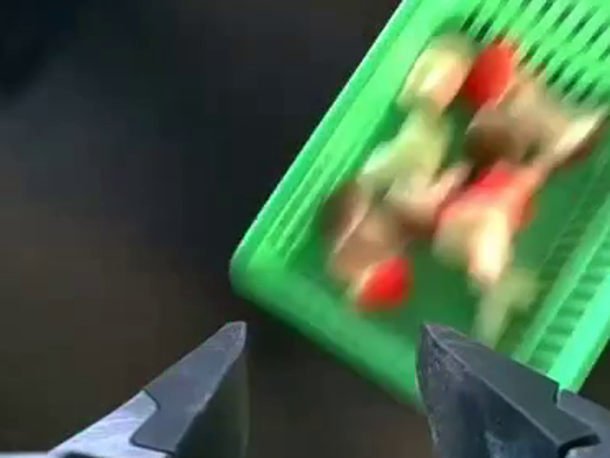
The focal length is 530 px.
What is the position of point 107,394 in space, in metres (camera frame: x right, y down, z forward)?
(-0.084, 0.070, 0.220)

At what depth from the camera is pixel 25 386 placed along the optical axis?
0.720 feet

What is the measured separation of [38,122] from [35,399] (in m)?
0.12

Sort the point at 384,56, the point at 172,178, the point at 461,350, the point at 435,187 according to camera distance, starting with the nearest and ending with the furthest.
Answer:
the point at 461,350, the point at 384,56, the point at 435,187, the point at 172,178

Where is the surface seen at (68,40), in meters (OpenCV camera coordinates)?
(-0.108, -0.085, 0.243)

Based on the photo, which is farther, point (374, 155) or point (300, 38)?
point (300, 38)

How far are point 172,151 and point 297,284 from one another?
9.3 centimetres

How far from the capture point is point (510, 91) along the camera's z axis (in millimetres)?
223

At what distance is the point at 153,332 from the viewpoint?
0.23m

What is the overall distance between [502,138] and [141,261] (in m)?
0.16

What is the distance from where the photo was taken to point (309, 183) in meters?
0.19

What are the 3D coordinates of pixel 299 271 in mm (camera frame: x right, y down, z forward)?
(-2, 18, 220)

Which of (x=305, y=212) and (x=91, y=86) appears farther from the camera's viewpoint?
(x=91, y=86)

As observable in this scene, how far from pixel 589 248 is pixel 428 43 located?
0.337 ft

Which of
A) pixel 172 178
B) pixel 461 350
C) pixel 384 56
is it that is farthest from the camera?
pixel 172 178

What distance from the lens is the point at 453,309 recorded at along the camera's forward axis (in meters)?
0.22

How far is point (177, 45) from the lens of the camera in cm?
24.5

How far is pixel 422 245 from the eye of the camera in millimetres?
223

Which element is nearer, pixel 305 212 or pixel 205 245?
pixel 305 212

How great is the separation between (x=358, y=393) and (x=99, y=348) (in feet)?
0.37

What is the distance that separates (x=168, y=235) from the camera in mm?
232

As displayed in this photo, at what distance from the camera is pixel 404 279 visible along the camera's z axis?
8.32 inches

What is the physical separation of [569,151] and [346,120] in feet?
0.32
